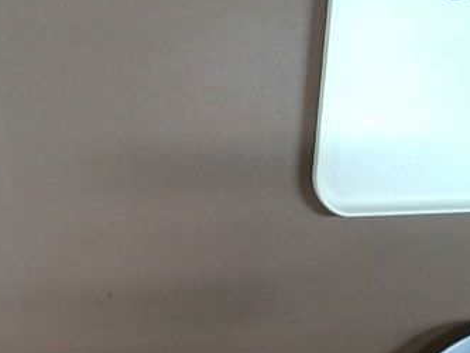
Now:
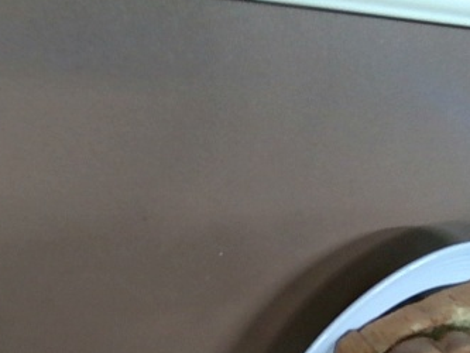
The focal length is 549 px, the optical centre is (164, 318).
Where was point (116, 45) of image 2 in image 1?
[284, 242]
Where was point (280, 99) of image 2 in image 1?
[366, 257]
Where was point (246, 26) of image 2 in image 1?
[344, 226]
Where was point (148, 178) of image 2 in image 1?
[300, 301]
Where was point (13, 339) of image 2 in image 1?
out of view
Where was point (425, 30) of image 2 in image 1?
[445, 215]
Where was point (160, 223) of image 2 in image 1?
[307, 324]
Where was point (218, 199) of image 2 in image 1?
[337, 310]
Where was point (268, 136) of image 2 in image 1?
[362, 275]
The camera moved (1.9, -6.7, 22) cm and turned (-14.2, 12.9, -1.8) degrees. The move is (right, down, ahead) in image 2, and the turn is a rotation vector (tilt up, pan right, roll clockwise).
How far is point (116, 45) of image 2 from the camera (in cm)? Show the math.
In image 1: (284, 242)
Lens distortion: small
With the camera's turn undone = (284, 242) rotated by (14.2, -12.9, 1.8) degrees = (166, 101)
Parallax in y = 101 − 45 = 56 px
Pixels from centre = 101 − 318 = -217 px
Depth = (focal length × move down − pixels from centre × move ahead) / parallax = (549 × (-6.7) − (-217) × 22) / 56 = (-3678.3 − (-4774)) / 56 = 1095.7 / 56 = 19.6 cm
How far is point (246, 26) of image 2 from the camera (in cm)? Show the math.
In image 1: (344, 226)
Lens distortion: small
With the camera's turn undone = (344, 226) rotated by (14.2, -12.9, 1.8) degrees = (227, 89)
Parallax in y = 89 − 26 = 63 px
Pixels from centre = 89 − 318 = -229 px
Depth = (focal length × move down − pixels from centre × move ahead) / parallax = (549 × (-6.7) − (-229) × 22) / 63 = (-3678.3 − (-5038)) / 63 = 1359.7 / 63 = 21.6 cm
